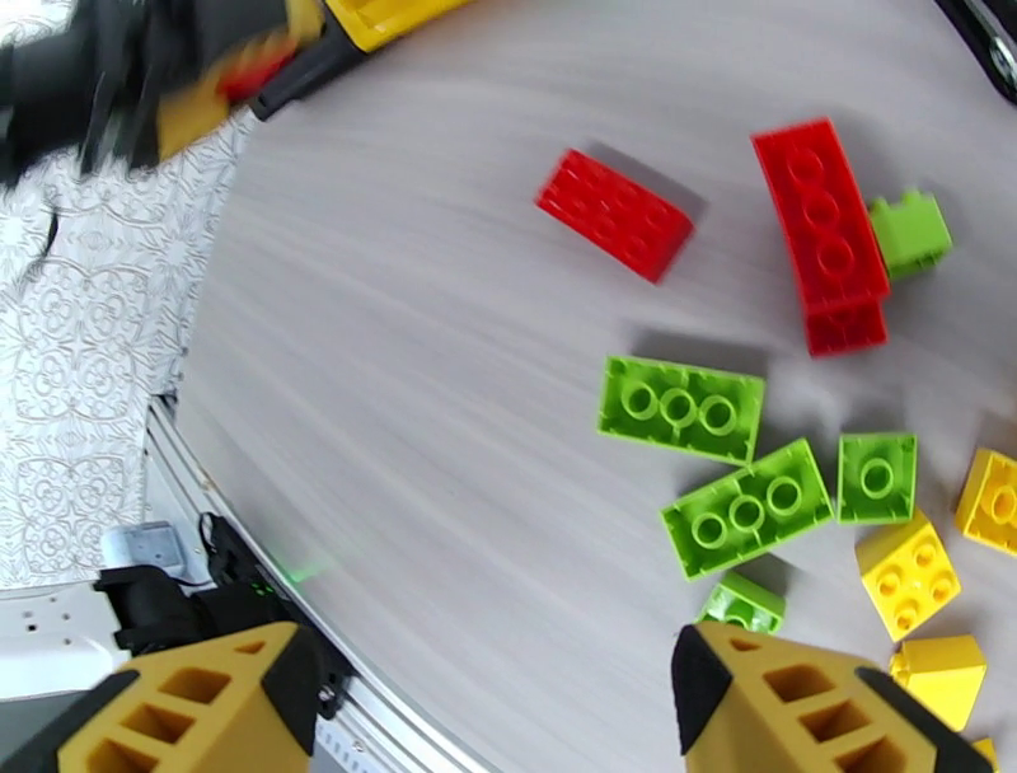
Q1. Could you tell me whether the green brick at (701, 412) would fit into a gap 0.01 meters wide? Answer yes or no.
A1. No.

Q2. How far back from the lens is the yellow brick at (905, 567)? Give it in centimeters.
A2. Depth: 13.0 centimeters.

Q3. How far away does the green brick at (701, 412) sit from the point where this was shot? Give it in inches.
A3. Estimated at 7.5 inches.

